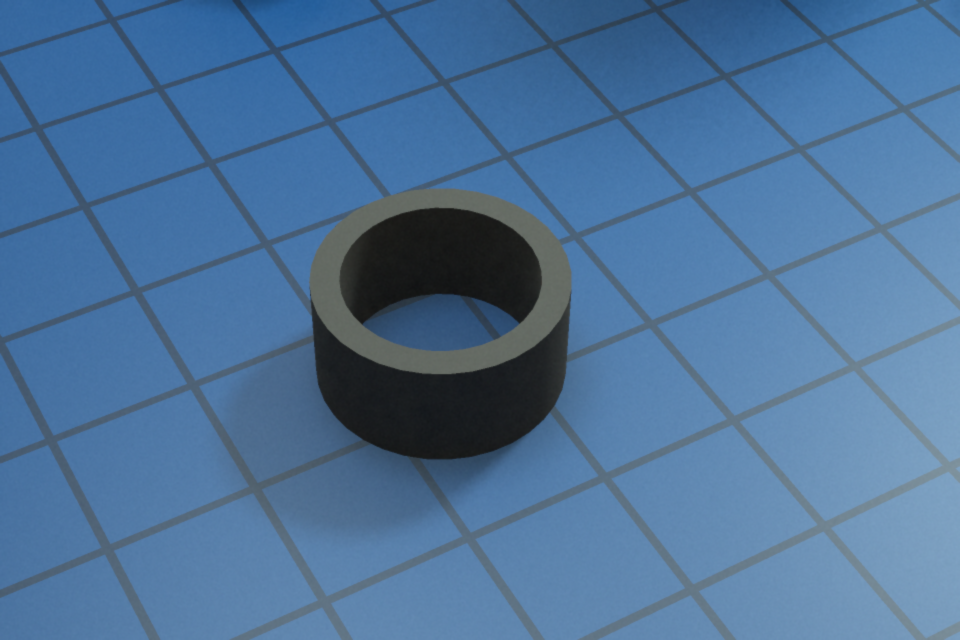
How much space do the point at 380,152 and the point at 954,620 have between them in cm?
32.2

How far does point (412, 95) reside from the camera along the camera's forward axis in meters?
0.843

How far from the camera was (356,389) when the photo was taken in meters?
0.683

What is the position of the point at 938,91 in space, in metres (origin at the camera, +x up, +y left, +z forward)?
(0.105, -0.210, 0.849)

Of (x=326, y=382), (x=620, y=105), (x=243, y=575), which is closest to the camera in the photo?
(x=243, y=575)

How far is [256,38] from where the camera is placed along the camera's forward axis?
870 mm

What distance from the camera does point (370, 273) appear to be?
72.9 centimetres

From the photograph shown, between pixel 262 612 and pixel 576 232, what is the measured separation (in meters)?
0.226

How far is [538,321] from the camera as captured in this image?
679 mm

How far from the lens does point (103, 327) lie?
2.429 feet

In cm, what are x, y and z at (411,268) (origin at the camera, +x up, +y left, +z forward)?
(2.1, 2.7, 74.2)

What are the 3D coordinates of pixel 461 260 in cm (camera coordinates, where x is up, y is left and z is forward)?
(2.4, 0.7, 74.0)

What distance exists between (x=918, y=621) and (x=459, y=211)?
231 mm

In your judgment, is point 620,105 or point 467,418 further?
point 620,105

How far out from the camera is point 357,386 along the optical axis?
0.681m

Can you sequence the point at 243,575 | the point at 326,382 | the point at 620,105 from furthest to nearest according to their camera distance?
the point at 620,105
the point at 326,382
the point at 243,575

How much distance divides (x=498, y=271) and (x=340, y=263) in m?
0.071

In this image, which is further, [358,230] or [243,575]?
[358,230]

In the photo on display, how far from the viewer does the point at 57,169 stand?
2.642ft

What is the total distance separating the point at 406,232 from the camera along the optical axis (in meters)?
0.727

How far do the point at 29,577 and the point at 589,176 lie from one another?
0.298m

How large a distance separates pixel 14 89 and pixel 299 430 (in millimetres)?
247

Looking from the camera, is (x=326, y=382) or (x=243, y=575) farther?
(x=326, y=382)
